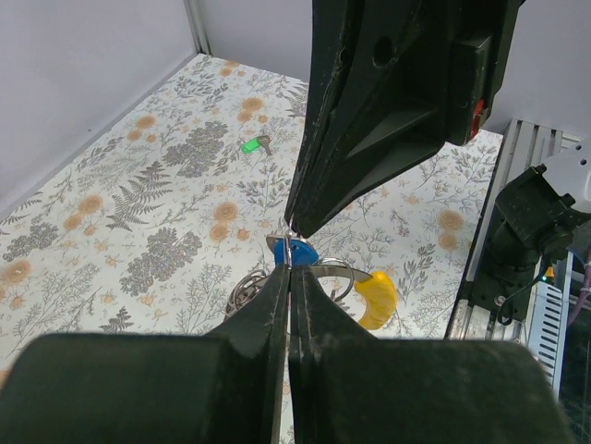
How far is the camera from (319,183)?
0.15m

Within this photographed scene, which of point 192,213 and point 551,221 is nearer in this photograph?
point 551,221

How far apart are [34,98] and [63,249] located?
0.892ft

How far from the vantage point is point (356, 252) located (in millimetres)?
533

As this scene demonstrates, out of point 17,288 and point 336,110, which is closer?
point 336,110

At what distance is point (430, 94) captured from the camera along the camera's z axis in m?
0.15

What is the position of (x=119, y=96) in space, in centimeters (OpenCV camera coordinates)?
(-37.8, -27.6, 75.4)

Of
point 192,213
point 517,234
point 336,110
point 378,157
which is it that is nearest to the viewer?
point 336,110

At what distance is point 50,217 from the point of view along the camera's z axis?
59.5cm

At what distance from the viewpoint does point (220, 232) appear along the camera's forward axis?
0.56 meters

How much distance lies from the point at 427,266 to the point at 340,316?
463 mm

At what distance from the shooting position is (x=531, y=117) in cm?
67.4

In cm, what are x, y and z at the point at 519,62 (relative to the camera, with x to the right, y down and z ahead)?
(38.4, -28.4, 61.4)

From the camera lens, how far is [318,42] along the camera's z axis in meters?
0.14

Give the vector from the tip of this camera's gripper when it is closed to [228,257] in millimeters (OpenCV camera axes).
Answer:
(-100, 27, 388)

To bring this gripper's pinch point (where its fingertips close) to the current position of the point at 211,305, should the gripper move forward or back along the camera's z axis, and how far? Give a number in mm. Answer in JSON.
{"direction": "forward", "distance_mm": 346}

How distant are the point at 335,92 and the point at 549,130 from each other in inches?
28.07

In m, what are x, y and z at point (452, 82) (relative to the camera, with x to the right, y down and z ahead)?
(0.061, -0.056, 0.140)

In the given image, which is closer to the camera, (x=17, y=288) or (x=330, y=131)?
(x=330, y=131)

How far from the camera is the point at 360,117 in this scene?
0.438 feet

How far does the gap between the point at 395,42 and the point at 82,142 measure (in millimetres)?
754

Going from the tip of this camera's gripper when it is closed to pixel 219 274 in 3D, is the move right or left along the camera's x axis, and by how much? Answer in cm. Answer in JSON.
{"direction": "left", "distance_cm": 11.0}

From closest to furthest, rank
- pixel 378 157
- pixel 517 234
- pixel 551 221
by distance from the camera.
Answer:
1. pixel 378 157
2. pixel 551 221
3. pixel 517 234

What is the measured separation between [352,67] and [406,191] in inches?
19.55

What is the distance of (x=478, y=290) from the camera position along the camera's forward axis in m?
0.48

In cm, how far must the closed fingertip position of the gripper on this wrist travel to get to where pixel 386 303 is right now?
7.5

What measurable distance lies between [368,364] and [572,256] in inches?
24.65
